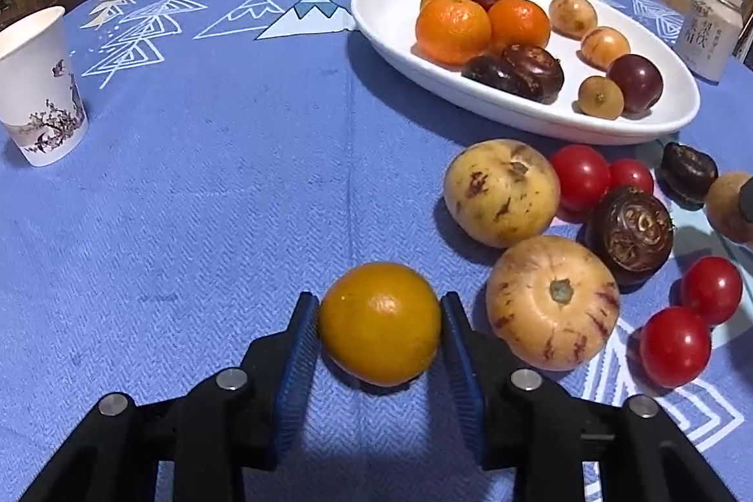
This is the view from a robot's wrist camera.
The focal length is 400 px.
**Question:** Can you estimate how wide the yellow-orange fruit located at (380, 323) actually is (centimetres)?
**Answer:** 3.5 centimetres

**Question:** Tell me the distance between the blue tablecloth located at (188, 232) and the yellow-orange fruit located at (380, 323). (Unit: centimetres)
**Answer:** 10.1 centimetres

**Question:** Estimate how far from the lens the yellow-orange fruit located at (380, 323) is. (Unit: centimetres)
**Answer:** 10.1 centimetres

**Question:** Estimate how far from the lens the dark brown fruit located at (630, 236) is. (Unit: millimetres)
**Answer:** 133 millimetres

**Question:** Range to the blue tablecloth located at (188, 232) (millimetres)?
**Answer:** 157 millimetres

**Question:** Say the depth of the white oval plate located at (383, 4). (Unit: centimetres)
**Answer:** 26.8 centimetres

